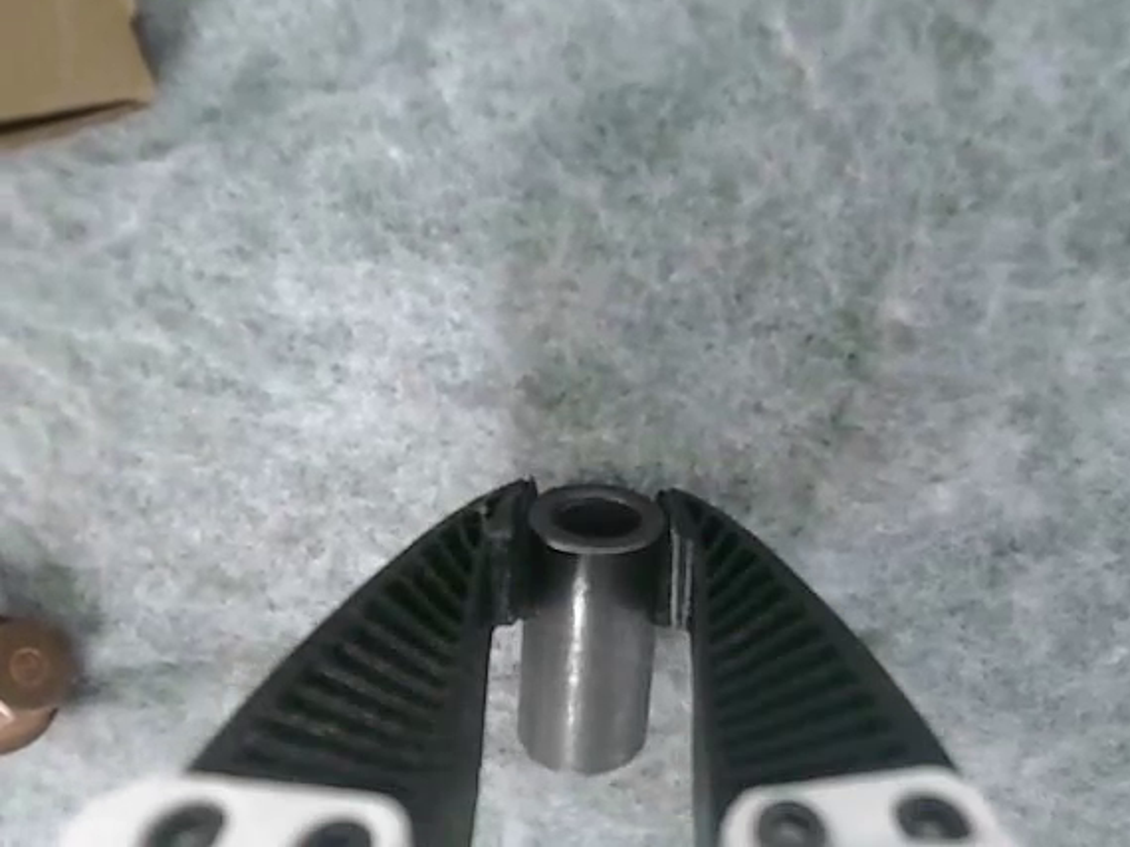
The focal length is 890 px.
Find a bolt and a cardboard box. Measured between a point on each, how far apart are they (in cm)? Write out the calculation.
Bolt: at (36, 669), depth ≈ 13.7 cm
Cardboard box: at (72, 64), depth ≈ 9.7 cm
Difference across the image ≈ 8.5 cm
Depth difference = 13.7 - 9.7 = 4.0 cm
Distance = √(difference across the image² + depth difference²) = √(8.5² + 4.0²) = 9.4 cm
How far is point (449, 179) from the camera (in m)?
0.113
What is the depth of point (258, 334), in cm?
12.2
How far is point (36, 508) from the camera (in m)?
0.135
